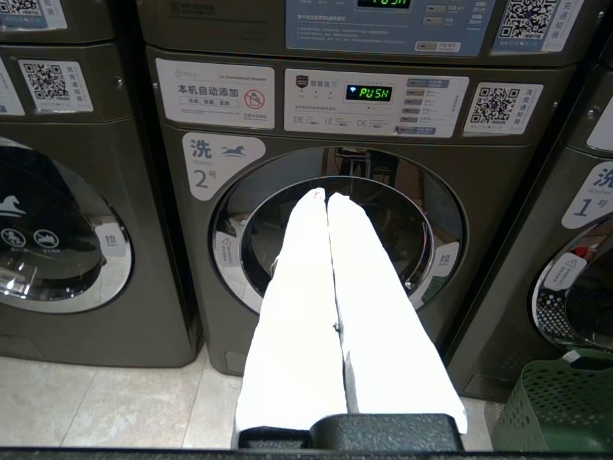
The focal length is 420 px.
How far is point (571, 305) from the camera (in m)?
0.924
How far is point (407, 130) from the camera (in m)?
0.692
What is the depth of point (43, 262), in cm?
101.5
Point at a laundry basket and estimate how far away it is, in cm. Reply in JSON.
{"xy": [589, 404], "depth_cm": 112.9}
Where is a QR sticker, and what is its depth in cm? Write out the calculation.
Position in the image: (521, 23)
Endpoints: (503, 18), (550, 19)
Apparent span = sqrt((550 - 503)^2 + (19 - 18)^2) = 47 px
True span ≈ 6.6 cm
Depth = focal length * true span / apparent span = 420 * 6.6 / 47 = 59.0 cm
